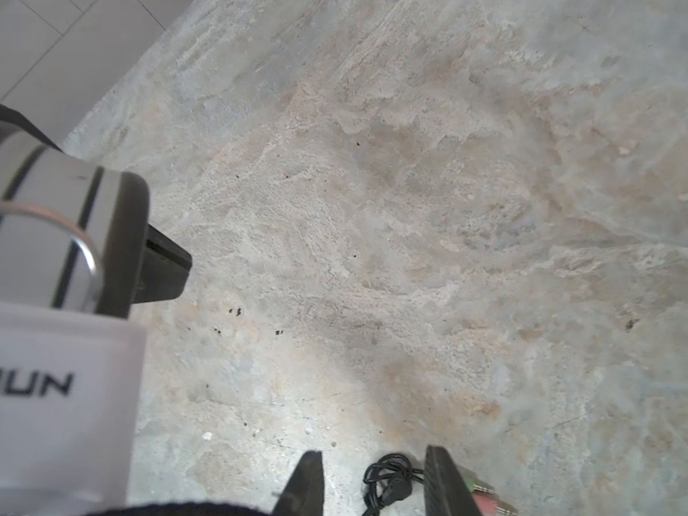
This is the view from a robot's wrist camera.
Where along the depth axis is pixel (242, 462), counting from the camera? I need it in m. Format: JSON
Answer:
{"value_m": 0.330}
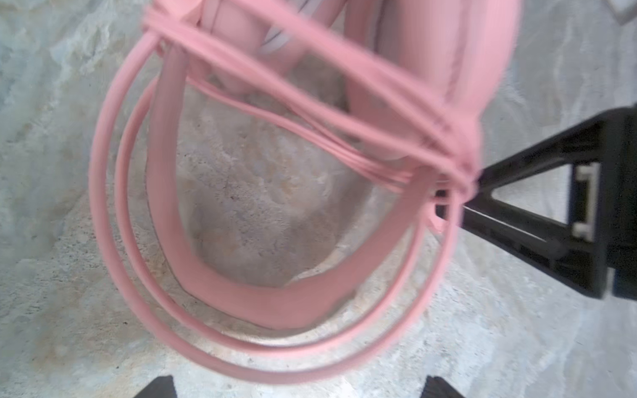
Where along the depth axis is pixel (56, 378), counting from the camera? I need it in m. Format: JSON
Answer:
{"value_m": 0.128}
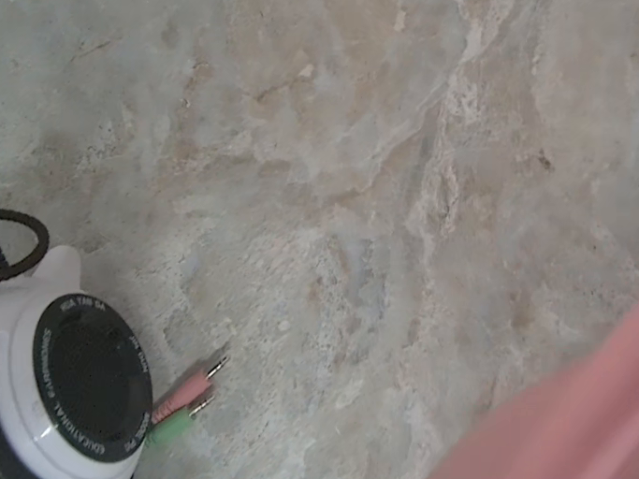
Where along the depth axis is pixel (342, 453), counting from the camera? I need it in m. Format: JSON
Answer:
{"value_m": 0.299}
